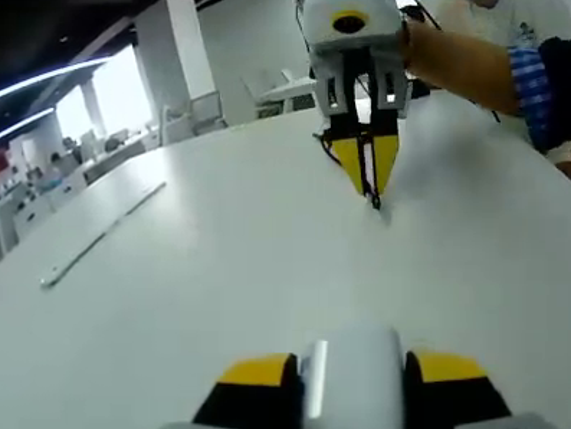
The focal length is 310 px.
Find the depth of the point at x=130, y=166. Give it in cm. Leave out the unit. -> 95.6
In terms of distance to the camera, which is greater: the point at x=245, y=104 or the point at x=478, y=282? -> point at x=245, y=104
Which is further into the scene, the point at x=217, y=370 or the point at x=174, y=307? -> point at x=174, y=307
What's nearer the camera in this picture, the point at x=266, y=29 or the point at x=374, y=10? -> point at x=374, y=10
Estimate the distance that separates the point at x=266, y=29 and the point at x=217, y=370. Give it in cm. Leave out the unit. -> 551.1
